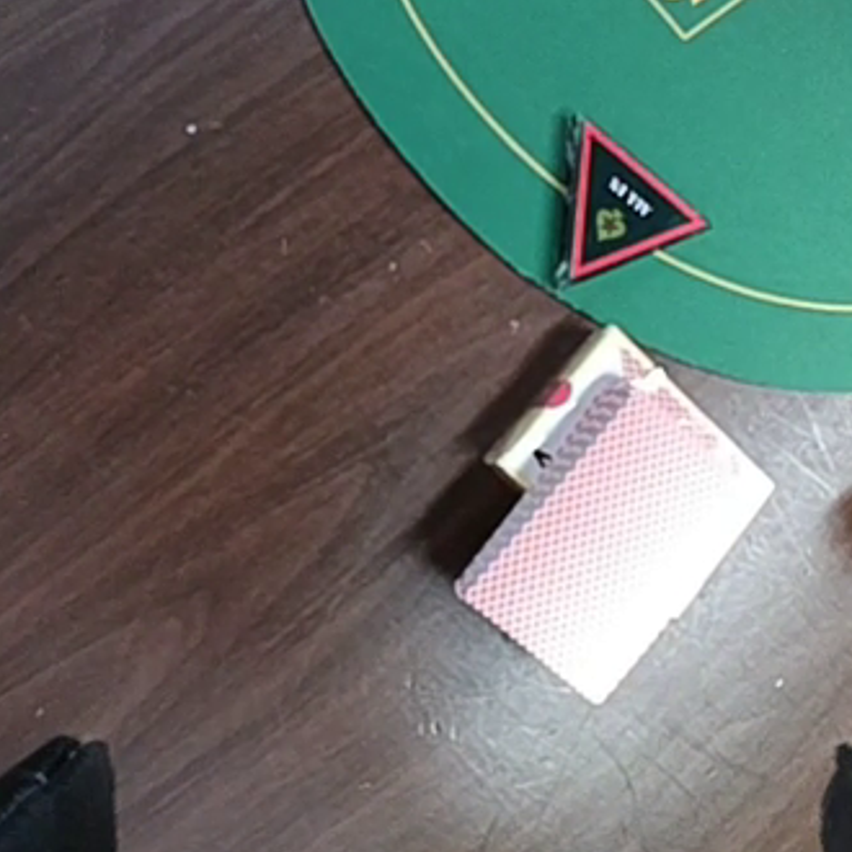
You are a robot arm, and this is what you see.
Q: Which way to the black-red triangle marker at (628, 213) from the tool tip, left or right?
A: Right.
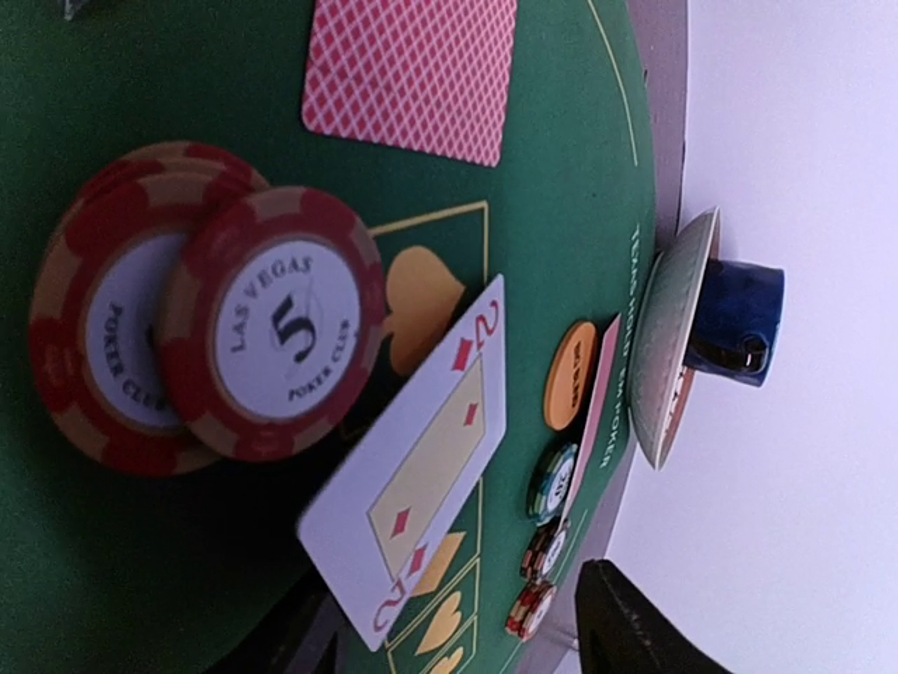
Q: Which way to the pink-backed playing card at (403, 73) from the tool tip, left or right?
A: Left.
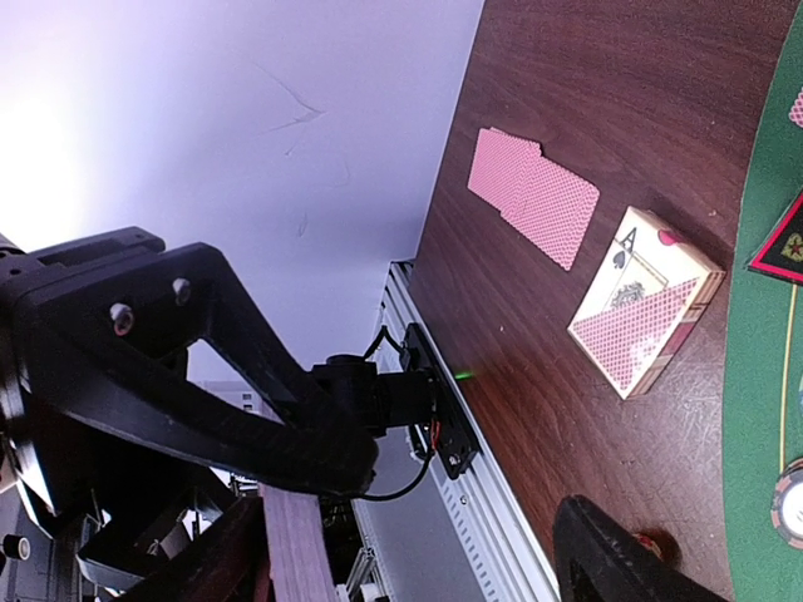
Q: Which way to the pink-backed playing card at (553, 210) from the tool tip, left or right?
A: Right.
